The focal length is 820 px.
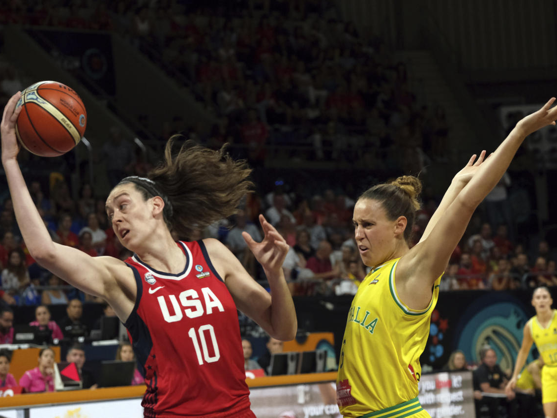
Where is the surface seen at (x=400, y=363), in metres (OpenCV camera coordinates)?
(0.52, 0.66, 3.51)

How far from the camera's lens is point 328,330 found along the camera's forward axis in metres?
10.7

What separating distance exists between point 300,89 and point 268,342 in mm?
8331

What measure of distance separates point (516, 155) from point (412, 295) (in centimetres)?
1521

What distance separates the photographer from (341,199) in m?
14.1

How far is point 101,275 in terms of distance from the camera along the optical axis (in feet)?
10.8

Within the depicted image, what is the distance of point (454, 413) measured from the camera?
7347 mm

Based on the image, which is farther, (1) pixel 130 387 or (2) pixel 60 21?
(2) pixel 60 21

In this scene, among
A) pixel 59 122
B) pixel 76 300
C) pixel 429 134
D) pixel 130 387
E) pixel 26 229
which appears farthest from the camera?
pixel 429 134

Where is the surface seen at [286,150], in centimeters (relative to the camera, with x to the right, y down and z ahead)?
(15, -113, 1580)

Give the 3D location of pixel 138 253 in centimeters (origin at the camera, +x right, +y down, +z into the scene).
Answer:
(-60, 19, 351)

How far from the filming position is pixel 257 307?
360 centimetres

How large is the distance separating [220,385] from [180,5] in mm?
15650

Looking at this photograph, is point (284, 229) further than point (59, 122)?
Yes

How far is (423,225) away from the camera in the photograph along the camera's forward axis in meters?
14.0

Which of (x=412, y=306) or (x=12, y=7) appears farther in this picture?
(x=12, y=7)

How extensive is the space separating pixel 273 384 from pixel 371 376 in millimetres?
2806

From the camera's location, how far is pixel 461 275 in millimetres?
12289

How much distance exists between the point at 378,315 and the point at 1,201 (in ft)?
29.6

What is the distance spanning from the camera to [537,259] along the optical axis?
50.2 ft

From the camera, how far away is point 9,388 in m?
7.67

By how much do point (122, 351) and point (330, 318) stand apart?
3.31 metres

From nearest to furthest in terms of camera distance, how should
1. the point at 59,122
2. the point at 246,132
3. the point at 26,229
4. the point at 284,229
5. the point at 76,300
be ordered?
the point at 26,229, the point at 59,122, the point at 76,300, the point at 284,229, the point at 246,132
